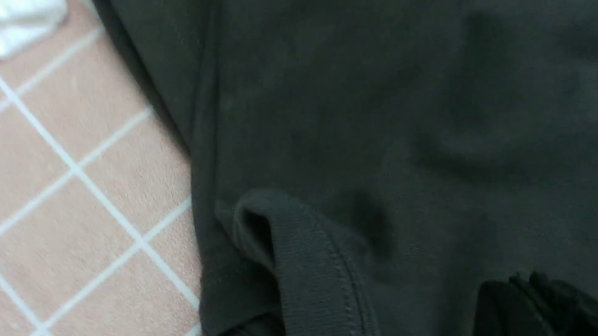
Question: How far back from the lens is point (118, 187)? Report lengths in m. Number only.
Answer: 0.223

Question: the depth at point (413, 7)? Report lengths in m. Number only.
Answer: 0.228

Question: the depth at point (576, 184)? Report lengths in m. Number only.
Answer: 0.214

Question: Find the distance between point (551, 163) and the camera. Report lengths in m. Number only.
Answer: 0.215

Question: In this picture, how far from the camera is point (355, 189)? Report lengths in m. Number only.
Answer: 0.218

